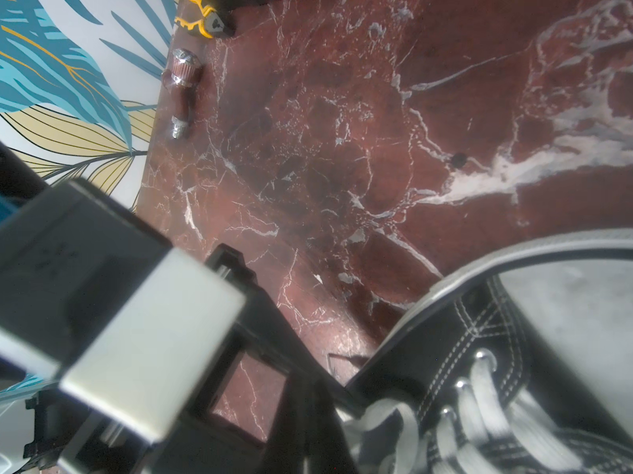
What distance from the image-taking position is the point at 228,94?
0.327 m

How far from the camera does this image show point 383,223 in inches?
7.55

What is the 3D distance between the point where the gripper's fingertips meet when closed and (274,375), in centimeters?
17.7

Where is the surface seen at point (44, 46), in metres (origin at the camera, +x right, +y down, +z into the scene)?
(-0.432, -0.282, 0.394)

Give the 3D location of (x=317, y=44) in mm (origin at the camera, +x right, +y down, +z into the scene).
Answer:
(1, -161, 238)

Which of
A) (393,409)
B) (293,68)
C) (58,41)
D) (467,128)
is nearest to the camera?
(393,409)

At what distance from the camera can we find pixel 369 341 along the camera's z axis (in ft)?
0.637

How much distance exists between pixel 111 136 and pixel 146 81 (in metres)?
0.124

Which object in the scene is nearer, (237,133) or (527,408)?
(527,408)

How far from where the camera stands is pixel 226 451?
10.4 cm

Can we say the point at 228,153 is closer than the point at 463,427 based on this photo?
No

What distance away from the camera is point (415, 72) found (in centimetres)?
18.3

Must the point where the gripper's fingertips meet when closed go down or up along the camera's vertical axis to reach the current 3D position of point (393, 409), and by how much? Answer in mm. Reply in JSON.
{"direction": "down", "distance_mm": 32}

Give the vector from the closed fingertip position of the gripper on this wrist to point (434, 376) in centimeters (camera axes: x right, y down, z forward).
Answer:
(6.4, 1.7, 4.5)

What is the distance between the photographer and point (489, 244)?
0.153 m

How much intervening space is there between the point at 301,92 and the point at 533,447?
0.860 ft

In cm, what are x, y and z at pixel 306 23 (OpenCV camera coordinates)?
(-1.0, -18.7, 24.8)

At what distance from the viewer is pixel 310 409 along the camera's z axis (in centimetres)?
7.5

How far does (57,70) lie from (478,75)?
1.992ft

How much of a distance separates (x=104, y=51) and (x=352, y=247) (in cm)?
56.4

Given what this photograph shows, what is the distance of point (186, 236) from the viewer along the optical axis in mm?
378

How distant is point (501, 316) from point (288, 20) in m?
0.295

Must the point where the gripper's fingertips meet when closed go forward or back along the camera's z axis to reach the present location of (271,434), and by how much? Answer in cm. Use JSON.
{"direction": "back", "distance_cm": 2.9}

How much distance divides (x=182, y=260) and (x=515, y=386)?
132 mm

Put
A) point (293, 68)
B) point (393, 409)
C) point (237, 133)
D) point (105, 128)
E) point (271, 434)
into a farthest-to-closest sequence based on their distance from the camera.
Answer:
point (105, 128) > point (237, 133) > point (293, 68) > point (393, 409) > point (271, 434)

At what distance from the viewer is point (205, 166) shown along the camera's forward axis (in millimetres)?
353

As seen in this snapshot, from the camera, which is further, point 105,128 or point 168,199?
point 105,128
